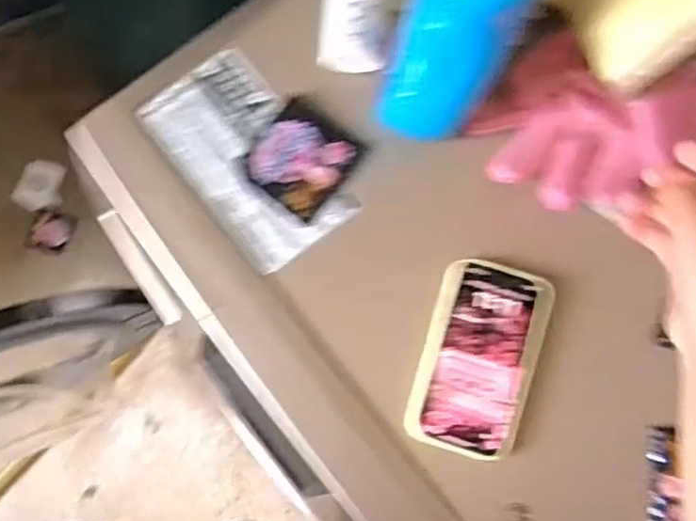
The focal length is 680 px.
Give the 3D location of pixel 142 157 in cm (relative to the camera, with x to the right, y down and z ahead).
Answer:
(-17.6, -8.7, 55.9)

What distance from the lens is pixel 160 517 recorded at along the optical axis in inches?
46.36

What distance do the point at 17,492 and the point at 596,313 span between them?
1.036m

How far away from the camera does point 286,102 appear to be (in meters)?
0.583

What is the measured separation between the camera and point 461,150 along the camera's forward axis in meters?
0.585

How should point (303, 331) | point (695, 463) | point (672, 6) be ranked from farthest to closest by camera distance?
point (303, 331) > point (672, 6) > point (695, 463)

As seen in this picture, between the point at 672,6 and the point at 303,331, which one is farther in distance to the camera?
the point at 303,331

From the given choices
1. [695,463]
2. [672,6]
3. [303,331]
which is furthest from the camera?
[303,331]

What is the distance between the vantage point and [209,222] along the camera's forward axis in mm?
555

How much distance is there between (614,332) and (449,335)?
4.81 inches

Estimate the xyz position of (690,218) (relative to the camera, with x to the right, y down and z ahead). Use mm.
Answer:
(187, -21, 434)

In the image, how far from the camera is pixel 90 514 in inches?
44.72

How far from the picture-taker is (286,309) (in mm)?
553

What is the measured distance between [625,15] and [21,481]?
1145mm

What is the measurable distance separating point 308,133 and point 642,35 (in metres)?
0.238

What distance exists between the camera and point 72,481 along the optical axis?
1.138 m

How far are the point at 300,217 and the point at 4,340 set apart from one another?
0.394 metres

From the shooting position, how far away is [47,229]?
125.6 centimetres

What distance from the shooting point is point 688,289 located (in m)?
0.424

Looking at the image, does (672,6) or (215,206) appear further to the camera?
(215,206)

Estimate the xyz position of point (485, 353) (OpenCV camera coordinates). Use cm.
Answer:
(10.0, 7.4, 54.8)

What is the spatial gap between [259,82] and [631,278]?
1.080ft

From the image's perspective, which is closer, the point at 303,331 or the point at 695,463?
the point at 695,463
